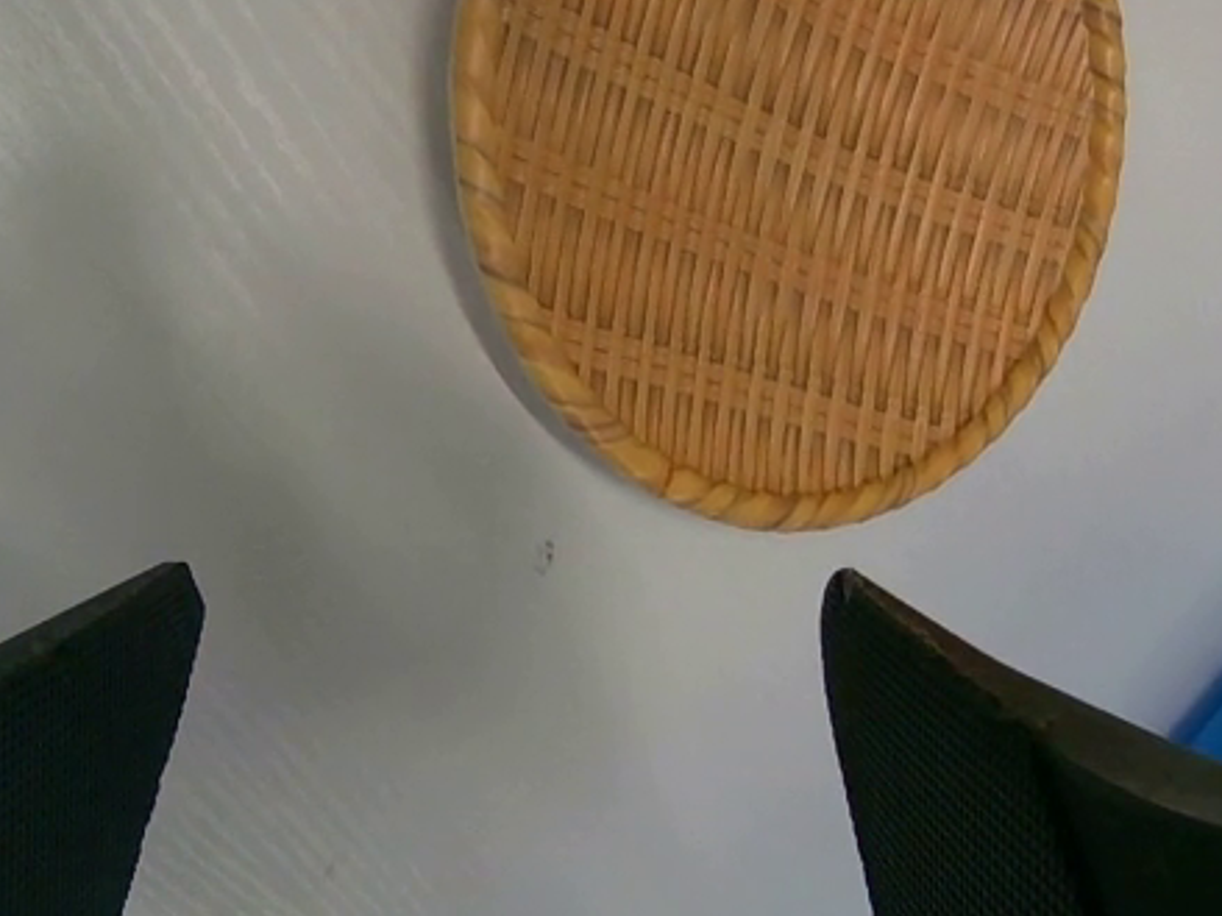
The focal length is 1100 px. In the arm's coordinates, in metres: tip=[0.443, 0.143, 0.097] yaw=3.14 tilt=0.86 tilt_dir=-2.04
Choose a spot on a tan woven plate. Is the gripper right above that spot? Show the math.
Tan woven plate: at (789, 70)
Spot straight below the gripper: (335, 499)
Offset right in the image: about 0.097 m
Offset up in the image: about 0.089 m
Image right, in the arm's axes = (cos(yaw), sin(yaw)) = (cos(3.14), sin(3.14)) = (-1.000, 0.002)
Image up, in the arm's axes = (-sin(yaw), cos(yaw)) = (-0.002, -1.000)
Move = offset right * image right + offset up * image up = 0.097 * (-1.000, 0.002) + 0.089 * (-0.002, -1.000) = (-0.097, -0.089) m
Goal = tip + move = (0.443, 0.143) + (-0.097, -0.089) = (0.346, 0.054) m
Length of the move = sqrt((-0.097)^2 + (-0.089)^2) = 0.132 m
Lined up (within 0.02 m)? 0.132 >= 0.02, so no
